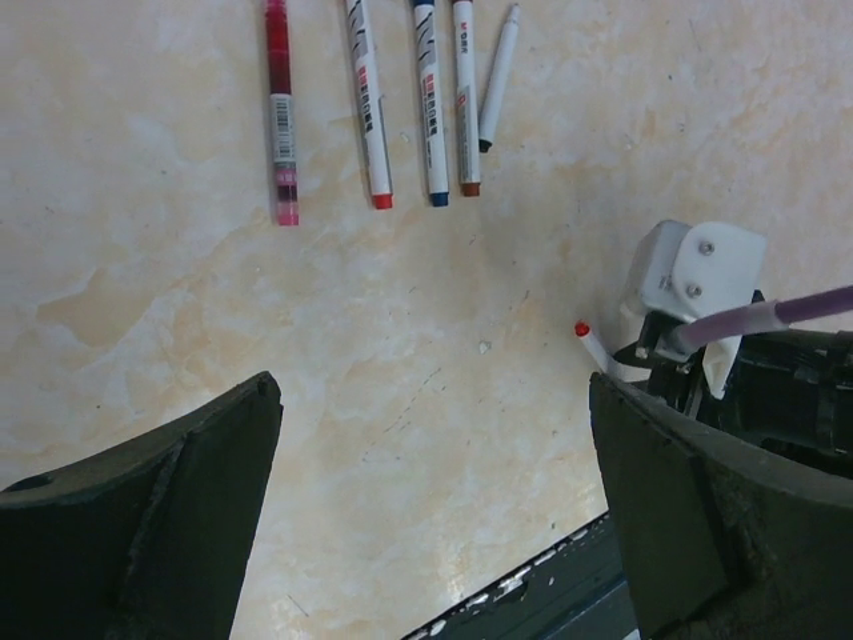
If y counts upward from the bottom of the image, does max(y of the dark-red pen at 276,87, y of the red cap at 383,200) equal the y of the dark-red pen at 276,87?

yes

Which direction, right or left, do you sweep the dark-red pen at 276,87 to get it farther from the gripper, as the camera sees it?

left

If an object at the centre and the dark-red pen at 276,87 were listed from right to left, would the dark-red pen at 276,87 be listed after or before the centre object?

after

